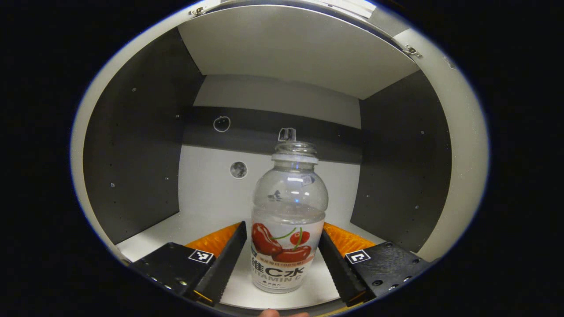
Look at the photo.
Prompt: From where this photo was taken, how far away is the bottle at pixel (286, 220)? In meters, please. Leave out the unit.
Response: 0.085

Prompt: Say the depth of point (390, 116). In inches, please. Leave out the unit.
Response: 9.5

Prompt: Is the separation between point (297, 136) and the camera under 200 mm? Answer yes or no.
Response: No.

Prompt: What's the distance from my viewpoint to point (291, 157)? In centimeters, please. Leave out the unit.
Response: 9.9

